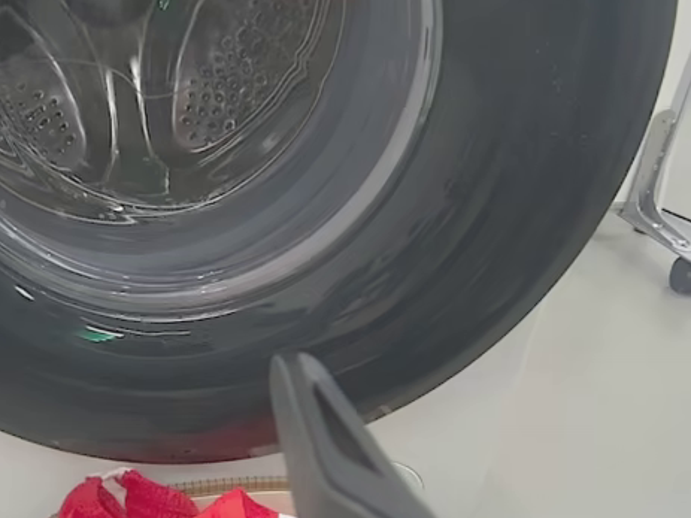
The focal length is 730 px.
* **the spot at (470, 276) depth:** 43.8 cm.
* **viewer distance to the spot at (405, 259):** 44.5 cm.
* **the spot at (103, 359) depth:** 43.1 cm.
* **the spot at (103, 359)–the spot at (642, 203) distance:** 104.1 cm.
